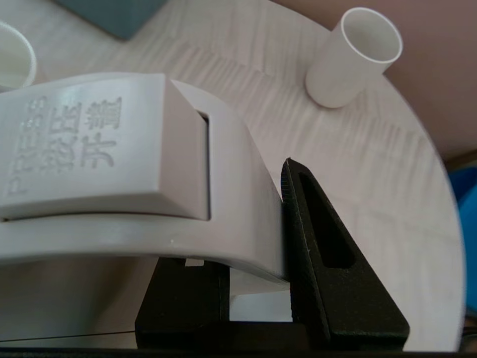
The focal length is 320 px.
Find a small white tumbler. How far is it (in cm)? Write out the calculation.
Location: (355, 55)
Edge pixels: (326, 41), (375, 77)
Size in pixels = sqrt((375 - 326)**2 + (77 - 41)**2) = 61 px
Physical size ~ 6.9 cm
Depth = focal length * physical size / size in pixels = 320 * 6.9 / 61 = 36.2 cm
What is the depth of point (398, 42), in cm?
34.9
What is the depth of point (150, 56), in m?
0.395
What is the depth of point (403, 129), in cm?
44.4
